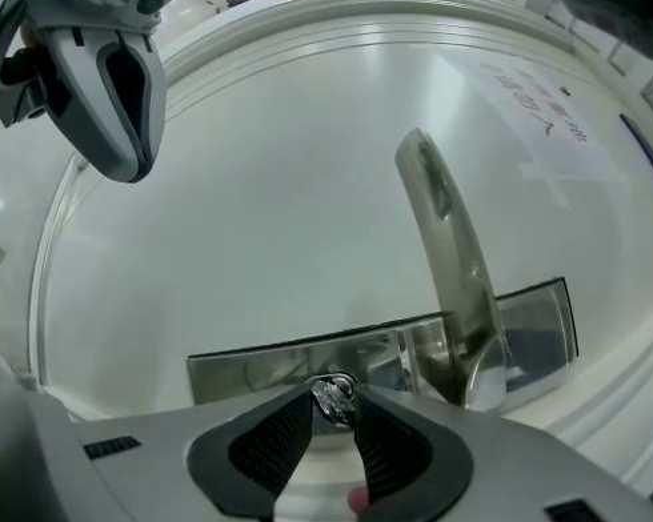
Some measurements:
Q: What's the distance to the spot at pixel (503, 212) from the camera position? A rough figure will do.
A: 0.14 m
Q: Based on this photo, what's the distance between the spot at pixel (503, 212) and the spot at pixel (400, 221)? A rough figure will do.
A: 0.09 m
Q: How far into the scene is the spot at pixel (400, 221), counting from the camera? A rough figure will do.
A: 0.15 m
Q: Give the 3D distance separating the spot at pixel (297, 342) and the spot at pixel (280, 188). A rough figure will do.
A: 0.14 m
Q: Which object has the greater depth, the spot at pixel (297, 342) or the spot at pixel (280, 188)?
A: The spot at pixel (280, 188)
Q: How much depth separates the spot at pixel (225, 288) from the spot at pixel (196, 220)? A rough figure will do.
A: 0.03 m
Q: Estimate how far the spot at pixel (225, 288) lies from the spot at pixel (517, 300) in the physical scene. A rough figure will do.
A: 0.24 m
